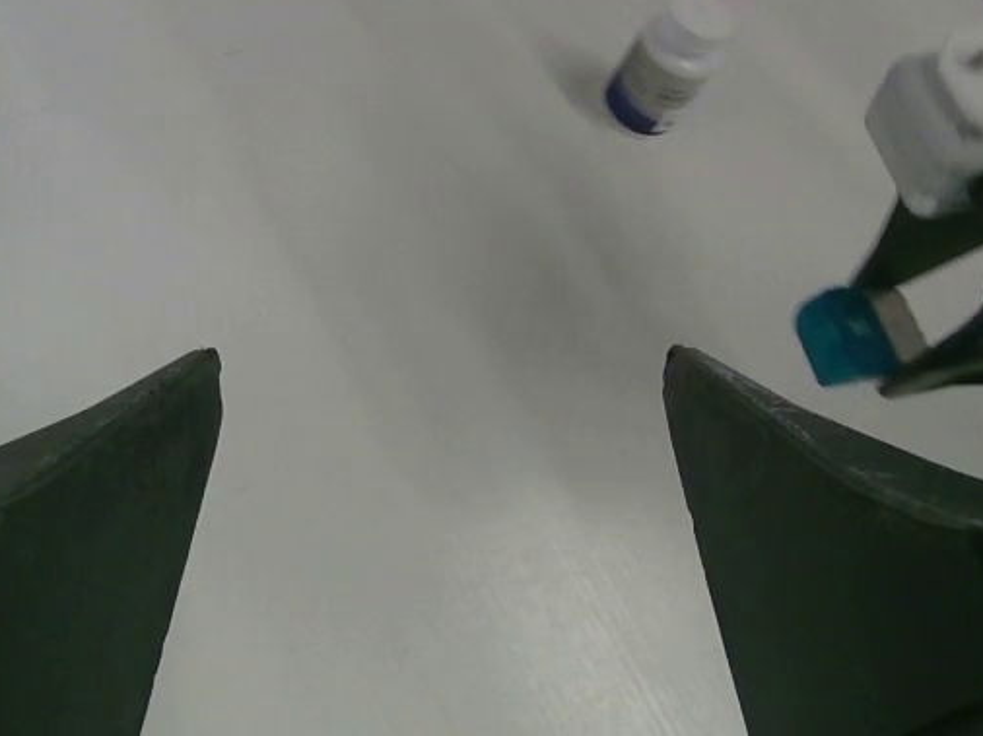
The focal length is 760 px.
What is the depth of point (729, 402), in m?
0.111
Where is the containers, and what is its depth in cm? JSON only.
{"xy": [844, 333], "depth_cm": 31.5}
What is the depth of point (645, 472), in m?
0.385
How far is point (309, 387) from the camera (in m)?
0.364
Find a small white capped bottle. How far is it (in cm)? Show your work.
Position in the image: (661, 63)
Edges: (622, 123), (714, 1)
Size in pixels = √((714 − 622)² + (123 − 1)²) = 153 px
Actual size ≈ 8.8 cm
Depth = focal length × actual size / size in pixels = 760 × 8.8 / 153 = 43.7 cm
